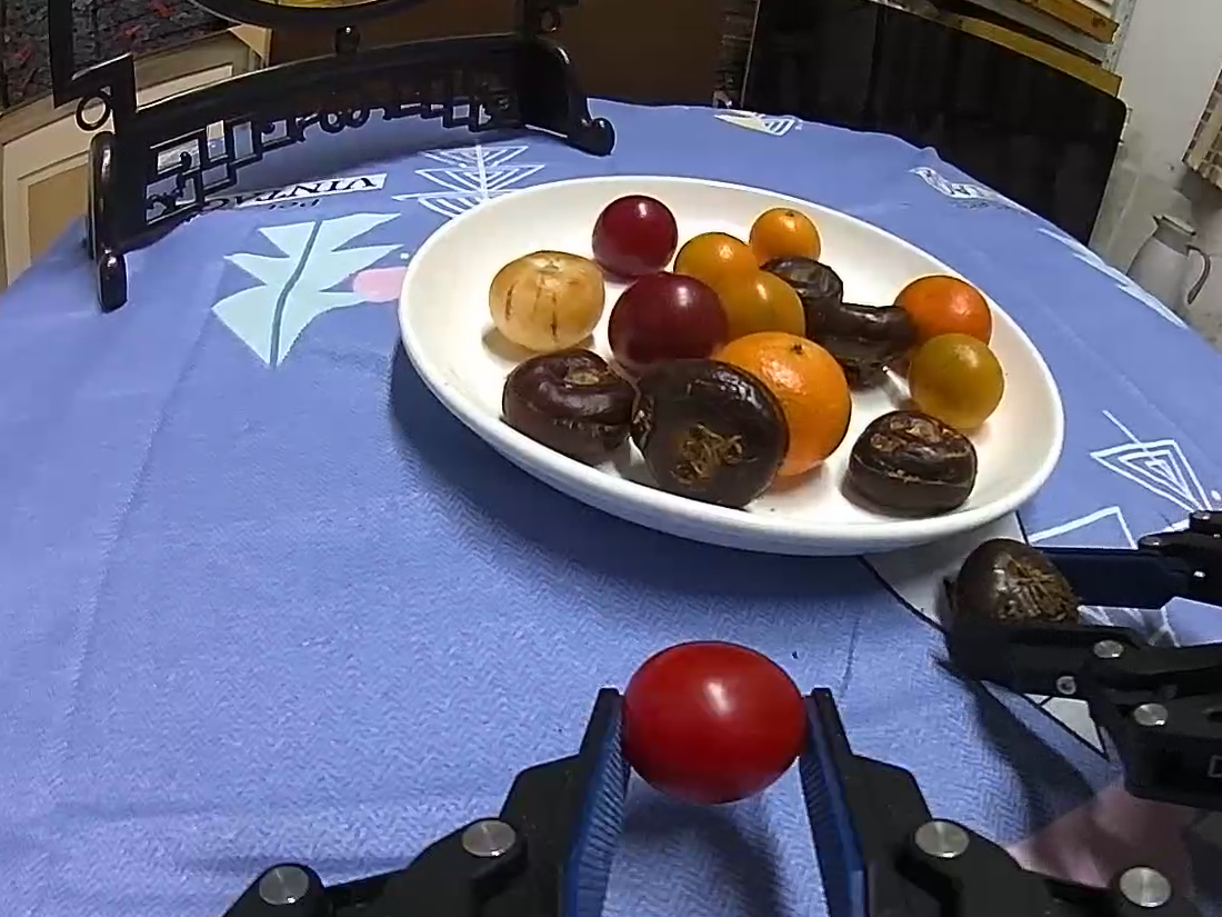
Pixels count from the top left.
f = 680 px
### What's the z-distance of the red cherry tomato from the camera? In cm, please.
10.5 cm

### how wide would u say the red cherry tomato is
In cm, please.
3.0 cm

